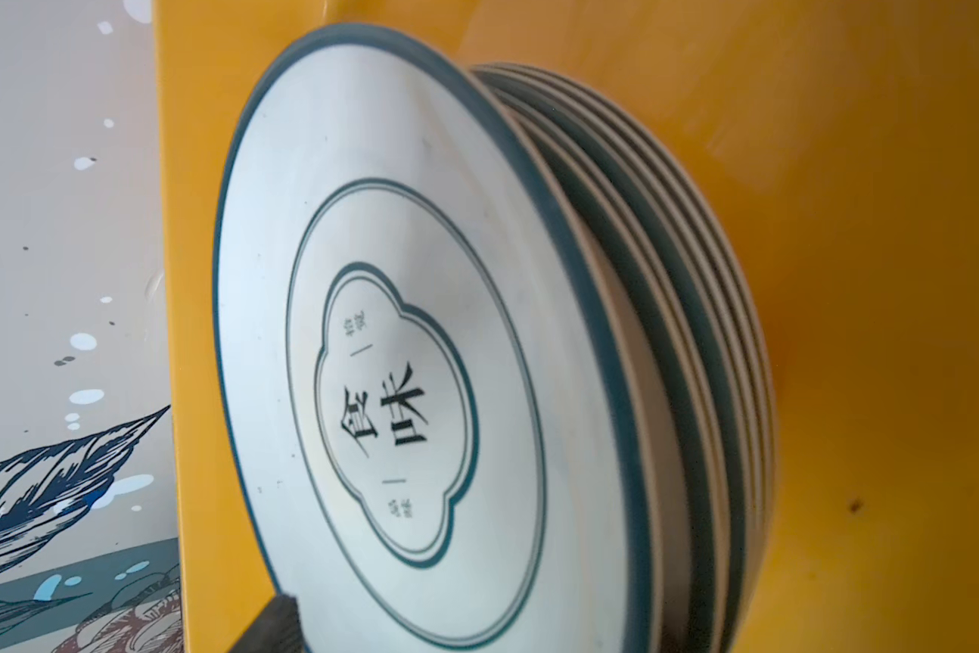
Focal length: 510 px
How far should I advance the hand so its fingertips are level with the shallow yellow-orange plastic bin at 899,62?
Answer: Still 4.2 centimetres.
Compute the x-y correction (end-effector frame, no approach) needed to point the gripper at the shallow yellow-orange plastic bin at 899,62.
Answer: Slide 8.3 centimetres to the right and 8.6 centimetres up.
